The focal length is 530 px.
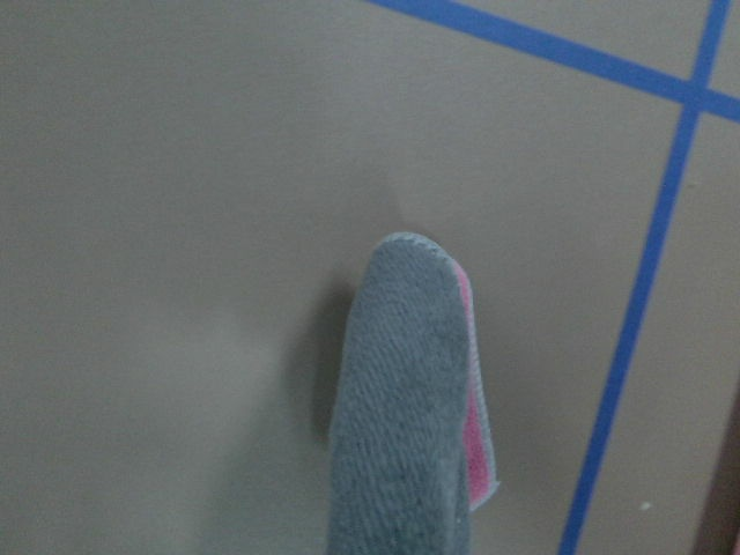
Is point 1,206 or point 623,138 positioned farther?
point 623,138

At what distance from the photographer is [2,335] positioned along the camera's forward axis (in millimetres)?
194

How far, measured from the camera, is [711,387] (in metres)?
0.267

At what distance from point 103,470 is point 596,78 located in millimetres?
256

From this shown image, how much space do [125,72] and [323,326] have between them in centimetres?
11.8

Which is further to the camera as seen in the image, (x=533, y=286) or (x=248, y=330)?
(x=533, y=286)

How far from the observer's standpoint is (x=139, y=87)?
189 mm

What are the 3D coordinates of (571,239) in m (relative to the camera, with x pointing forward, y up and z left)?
(0.235, 0.016, -0.088)

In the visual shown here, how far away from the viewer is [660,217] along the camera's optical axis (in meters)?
0.243

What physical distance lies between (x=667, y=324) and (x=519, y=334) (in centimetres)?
7.7

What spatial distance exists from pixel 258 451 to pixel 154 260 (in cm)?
8.9

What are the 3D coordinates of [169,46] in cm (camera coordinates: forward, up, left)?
(18.8, 8.1, 7.1)

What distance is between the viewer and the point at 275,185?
20.5cm

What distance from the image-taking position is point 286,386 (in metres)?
0.220

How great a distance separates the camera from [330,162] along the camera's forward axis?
207 mm

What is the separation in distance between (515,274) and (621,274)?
0.053 metres

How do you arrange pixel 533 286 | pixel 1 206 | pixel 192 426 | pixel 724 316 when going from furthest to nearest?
1. pixel 724 316
2. pixel 533 286
3. pixel 192 426
4. pixel 1 206

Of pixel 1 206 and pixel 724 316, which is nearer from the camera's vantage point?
pixel 1 206

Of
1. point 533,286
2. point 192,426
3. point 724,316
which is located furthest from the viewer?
point 724,316

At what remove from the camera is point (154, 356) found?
207mm

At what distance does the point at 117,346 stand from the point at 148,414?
0.099 ft

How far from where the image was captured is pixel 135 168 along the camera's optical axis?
19.3cm

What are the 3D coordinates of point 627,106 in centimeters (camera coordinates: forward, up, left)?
(23.0, 7.3, -11.0)
